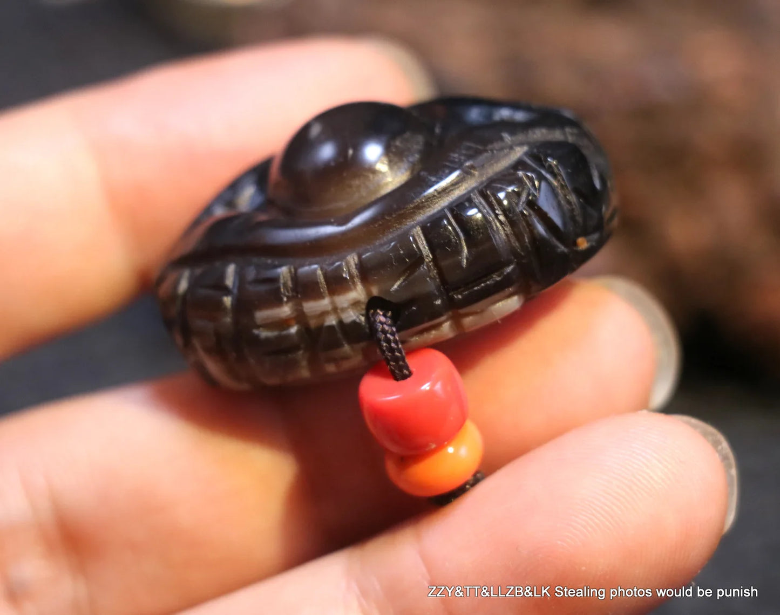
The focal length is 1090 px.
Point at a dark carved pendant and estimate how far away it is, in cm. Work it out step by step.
Pixel: (385, 236)
Endpoints: (163, 313), (603, 154)
Size in the image = sqrt((603 - 163)**2 + (313 - 154)**2) = 468 px
Actual size ~ 3.8 cm
Depth = focal length * actual size / size in the image = 1090 * 3.8 / 468 = 8.9 cm
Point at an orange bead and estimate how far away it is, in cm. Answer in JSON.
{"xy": [438, 464], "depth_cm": 8.6}
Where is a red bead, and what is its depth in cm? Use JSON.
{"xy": [414, 404], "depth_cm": 8.3}
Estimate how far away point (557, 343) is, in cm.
9.8
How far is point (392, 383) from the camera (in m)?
0.085
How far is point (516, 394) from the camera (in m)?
0.097
